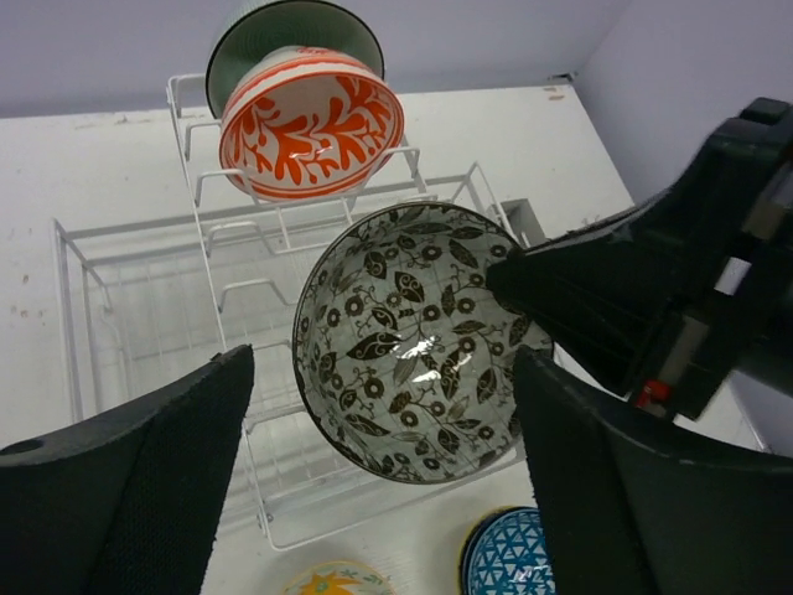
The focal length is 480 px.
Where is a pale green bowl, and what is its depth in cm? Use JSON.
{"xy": [263, 25], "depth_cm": 26.3}
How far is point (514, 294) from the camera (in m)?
0.213
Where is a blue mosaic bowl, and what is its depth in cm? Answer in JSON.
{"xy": [508, 564], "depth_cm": 42.3}
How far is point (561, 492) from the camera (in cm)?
9.5
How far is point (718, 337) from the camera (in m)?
0.137
